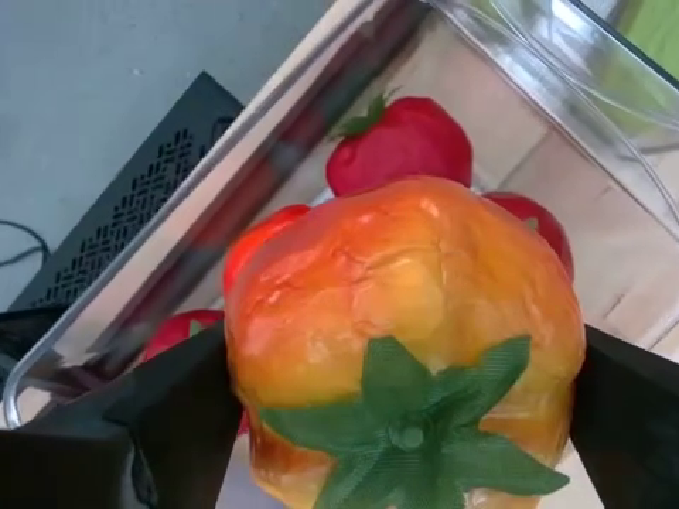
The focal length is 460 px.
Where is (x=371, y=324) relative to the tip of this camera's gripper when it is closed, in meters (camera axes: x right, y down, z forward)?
(-0.009, -0.009, -0.037)

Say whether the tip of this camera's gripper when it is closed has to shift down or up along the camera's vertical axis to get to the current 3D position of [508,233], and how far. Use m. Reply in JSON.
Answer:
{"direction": "up", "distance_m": 0.024}

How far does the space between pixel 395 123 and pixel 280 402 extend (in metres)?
0.155

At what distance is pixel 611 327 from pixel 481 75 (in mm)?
158

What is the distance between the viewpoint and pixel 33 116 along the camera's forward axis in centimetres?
127.5

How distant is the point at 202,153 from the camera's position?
0.565 metres

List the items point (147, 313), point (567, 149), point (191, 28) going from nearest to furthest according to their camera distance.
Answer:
point (567, 149), point (147, 313), point (191, 28)

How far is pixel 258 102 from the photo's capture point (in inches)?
10.91

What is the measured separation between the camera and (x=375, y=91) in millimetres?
265

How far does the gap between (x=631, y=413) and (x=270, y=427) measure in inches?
2.42

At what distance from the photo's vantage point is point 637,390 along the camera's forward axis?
73mm

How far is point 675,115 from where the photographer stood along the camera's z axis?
0.150 meters

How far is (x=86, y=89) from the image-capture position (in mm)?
1242

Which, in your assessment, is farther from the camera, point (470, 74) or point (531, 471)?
point (470, 74)

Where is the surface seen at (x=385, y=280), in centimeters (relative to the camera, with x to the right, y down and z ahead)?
(0.7, 0.4, 7.1)

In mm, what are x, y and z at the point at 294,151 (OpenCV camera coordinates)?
(-26, -59, 266)

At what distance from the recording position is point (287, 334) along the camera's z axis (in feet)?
0.241

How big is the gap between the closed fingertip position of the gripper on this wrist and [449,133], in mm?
127

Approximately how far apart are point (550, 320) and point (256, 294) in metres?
0.050

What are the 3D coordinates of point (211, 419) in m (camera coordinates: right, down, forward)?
(-0.024, 0.031, 0.085)

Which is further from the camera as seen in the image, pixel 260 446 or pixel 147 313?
pixel 147 313

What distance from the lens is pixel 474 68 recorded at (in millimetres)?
256

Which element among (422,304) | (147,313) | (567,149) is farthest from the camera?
(147,313)

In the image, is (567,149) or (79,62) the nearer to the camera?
(567,149)

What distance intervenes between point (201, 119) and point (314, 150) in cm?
35.0

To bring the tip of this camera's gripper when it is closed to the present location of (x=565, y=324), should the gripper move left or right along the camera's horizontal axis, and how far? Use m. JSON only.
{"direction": "right", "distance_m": 0.025}

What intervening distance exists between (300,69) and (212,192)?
85 mm
